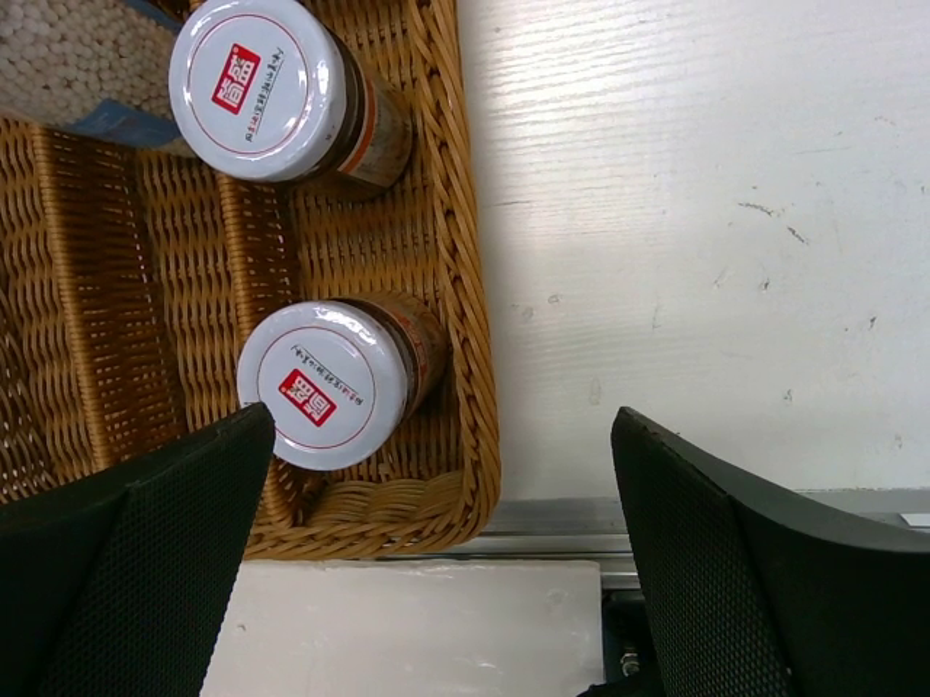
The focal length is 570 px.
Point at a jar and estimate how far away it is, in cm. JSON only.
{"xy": [276, 102], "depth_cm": 18.8}
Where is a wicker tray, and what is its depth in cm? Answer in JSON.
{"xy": [147, 260], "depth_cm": 30.5}
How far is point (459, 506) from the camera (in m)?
0.25
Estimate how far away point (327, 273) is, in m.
0.29
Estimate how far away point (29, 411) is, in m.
0.33
